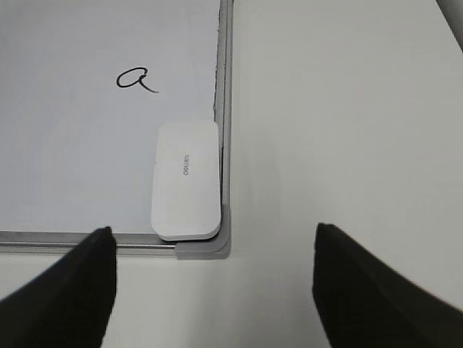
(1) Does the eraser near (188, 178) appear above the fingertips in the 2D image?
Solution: yes
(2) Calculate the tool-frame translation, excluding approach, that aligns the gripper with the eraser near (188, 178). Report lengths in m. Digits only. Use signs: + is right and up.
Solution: [-0.019, -0.076]
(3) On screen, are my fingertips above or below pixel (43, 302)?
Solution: above
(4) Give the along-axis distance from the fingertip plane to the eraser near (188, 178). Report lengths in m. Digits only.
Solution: 0.214
